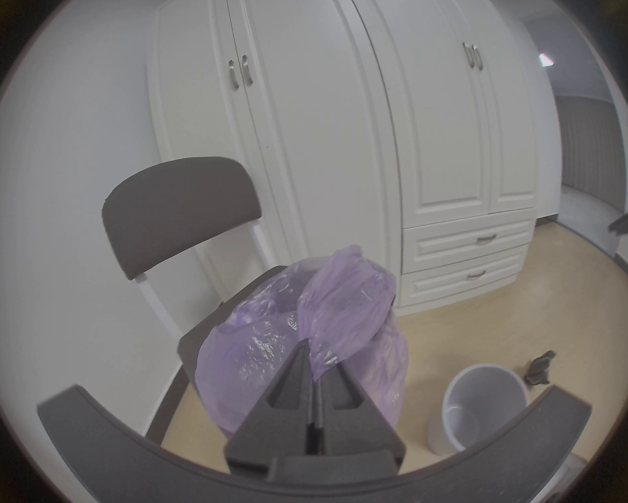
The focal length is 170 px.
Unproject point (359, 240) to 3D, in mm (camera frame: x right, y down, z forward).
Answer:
(156, -38, 581)

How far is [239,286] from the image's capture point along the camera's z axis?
0.699 m

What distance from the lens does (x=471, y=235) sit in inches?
20.98

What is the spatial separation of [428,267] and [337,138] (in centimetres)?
57.2

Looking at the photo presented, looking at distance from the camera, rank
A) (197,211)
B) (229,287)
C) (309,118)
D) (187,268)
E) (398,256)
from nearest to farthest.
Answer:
(197,211) → (309,118) → (398,256) → (229,287) → (187,268)

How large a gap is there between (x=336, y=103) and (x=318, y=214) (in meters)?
0.338

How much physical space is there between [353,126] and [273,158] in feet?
0.829

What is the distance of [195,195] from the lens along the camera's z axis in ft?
1.131

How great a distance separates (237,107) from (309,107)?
22.2 cm

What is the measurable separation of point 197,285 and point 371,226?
3.104 ft

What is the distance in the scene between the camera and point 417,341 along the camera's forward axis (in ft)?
2.000

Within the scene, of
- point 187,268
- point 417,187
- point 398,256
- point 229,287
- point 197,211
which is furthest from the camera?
point 187,268

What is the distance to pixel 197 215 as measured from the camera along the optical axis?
0.350 m

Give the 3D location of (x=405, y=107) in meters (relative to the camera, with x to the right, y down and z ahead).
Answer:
(0.270, -0.423, 0.382)

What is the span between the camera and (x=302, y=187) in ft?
1.687

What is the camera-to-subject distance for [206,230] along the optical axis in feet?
1.214

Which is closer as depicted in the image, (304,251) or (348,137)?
(348,137)

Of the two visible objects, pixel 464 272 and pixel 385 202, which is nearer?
pixel 385 202

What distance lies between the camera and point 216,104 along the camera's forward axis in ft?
1.307

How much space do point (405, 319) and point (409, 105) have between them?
33.05 inches

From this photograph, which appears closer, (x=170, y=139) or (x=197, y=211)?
(x=197, y=211)

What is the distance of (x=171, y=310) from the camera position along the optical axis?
2.133 ft

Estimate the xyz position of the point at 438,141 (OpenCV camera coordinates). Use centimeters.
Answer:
(38.8, -34.5, 41.4)
